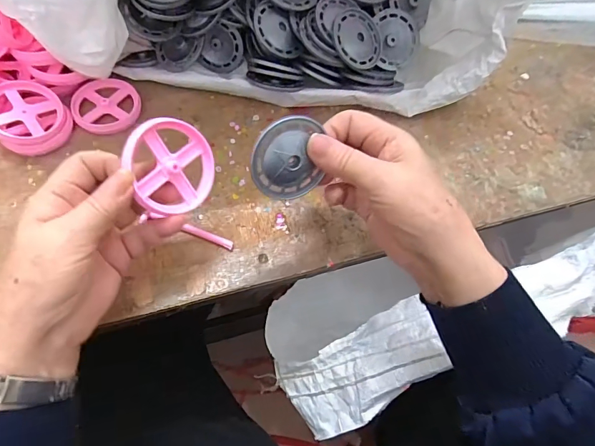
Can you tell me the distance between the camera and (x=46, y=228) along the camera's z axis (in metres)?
0.215

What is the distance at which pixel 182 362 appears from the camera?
443 millimetres

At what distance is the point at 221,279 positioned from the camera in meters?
0.315

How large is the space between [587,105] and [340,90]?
0.287 m

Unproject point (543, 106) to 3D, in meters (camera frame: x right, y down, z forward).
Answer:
(0.268, -0.127, 0.458)

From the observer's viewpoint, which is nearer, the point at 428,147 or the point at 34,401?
the point at 34,401

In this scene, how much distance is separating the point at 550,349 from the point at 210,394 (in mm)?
329

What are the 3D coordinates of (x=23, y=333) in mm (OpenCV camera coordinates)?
(-148, 60, 204)

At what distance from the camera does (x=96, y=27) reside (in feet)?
1.040

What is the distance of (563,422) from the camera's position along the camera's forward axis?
0.240 metres

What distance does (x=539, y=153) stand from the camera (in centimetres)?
42.5

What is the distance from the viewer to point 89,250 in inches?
8.81

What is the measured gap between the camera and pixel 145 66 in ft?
1.322

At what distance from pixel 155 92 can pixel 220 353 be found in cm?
71.2

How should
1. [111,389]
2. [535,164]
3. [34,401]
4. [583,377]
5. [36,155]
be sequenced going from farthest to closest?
[535,164] → [111,389] → [36,155] → [583,377] → [34,401]

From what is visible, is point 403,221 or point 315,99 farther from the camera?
point 315,99

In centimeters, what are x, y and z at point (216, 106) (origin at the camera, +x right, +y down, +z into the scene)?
(-8.4, -11.9, 40.1)

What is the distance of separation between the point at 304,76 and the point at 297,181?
0.165 m

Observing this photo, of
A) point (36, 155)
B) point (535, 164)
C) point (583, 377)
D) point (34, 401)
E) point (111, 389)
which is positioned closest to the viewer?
point (34, 401)

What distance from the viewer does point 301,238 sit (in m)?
0.343

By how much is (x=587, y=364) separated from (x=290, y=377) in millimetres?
254

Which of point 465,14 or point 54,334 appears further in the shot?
point 465,14

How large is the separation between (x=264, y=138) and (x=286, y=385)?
0.279m
